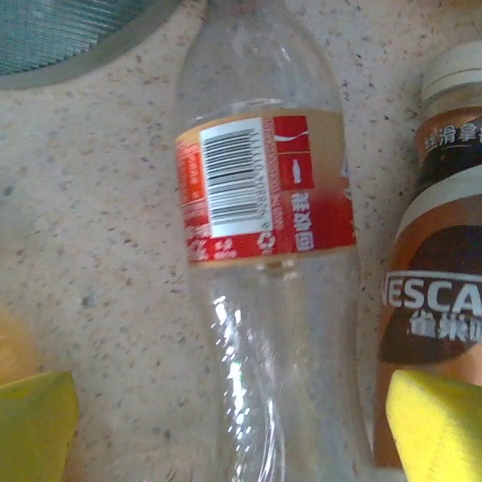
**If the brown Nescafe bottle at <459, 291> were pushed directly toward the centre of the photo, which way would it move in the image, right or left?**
left

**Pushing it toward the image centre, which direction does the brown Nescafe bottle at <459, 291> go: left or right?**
left

